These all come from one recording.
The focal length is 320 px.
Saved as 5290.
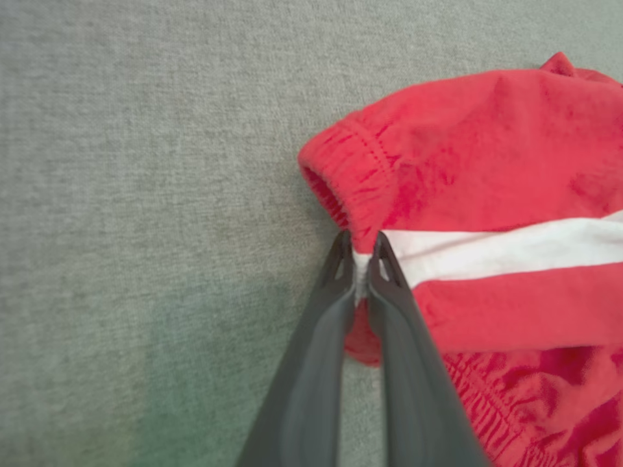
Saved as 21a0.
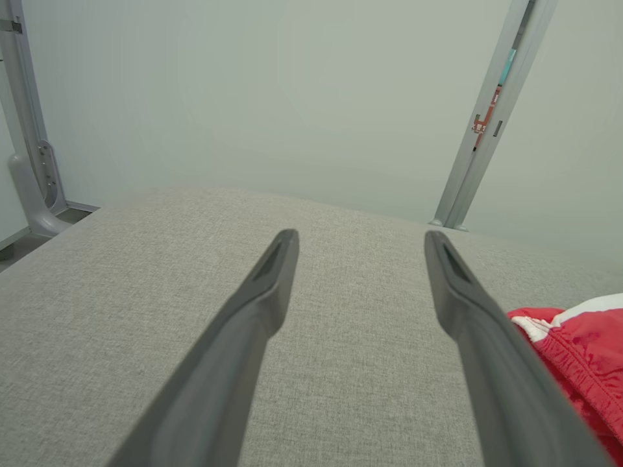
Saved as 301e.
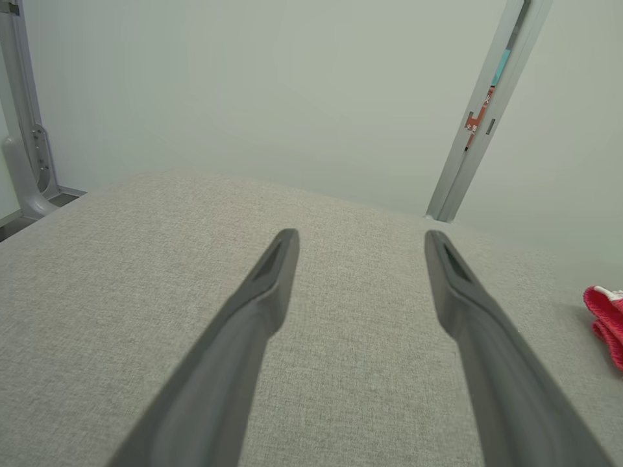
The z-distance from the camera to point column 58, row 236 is 0.32 m.
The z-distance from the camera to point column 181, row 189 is 0.42 m.
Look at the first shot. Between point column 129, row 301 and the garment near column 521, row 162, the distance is 0.15 m.
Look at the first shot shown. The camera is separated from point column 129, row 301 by 0.09 m.
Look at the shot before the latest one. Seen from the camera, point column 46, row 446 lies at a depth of 0.18 m.
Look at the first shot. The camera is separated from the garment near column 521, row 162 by 0.13 m.
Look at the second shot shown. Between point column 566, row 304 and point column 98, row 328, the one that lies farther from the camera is point column 566, row 304.
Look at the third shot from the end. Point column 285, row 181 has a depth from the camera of 0.11 m.
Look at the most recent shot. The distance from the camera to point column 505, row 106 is 0.61 m.
